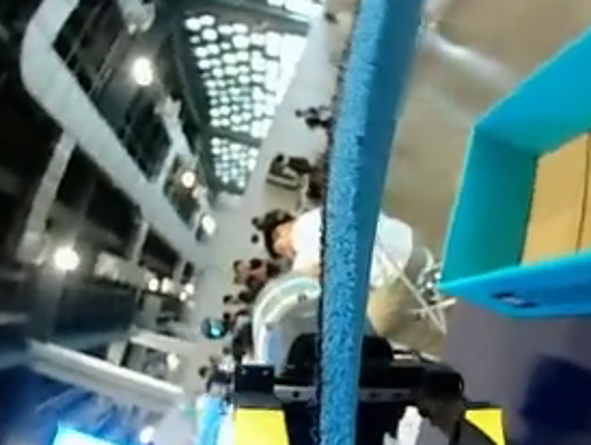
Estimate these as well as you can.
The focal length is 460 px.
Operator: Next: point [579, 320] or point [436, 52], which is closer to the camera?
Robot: point [579, 320]
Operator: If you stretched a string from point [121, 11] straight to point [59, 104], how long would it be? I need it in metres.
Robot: 1.76 metres
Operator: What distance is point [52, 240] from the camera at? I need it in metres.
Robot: 6.39 metres
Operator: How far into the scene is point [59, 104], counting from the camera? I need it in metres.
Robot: 5.65 metres
